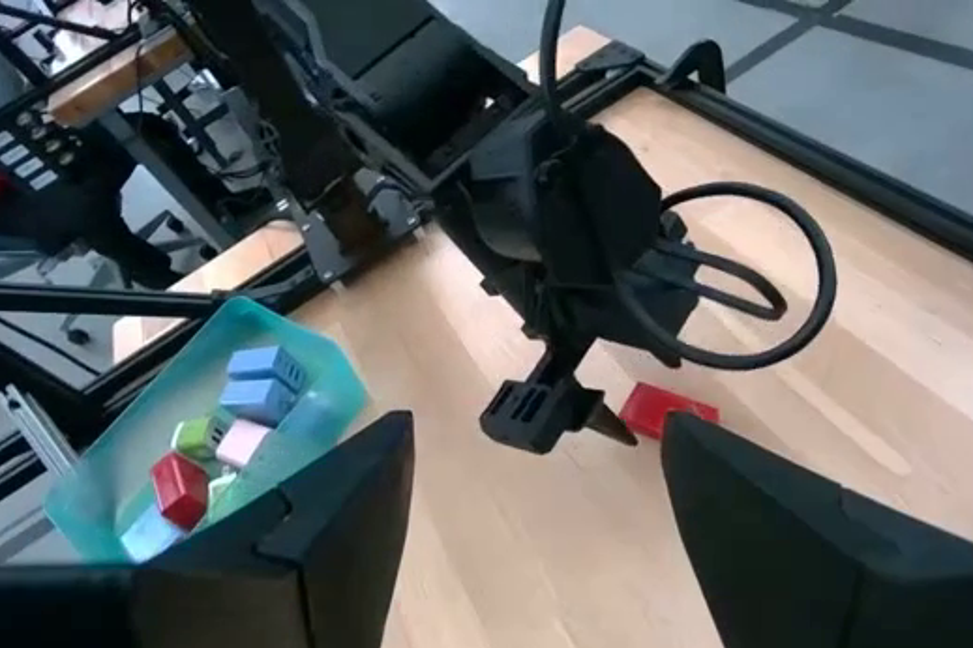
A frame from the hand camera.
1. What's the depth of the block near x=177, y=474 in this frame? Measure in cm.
Maybe 52.4 centimetres.
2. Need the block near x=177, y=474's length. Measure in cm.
Somewhere around 6.3 centimetres.
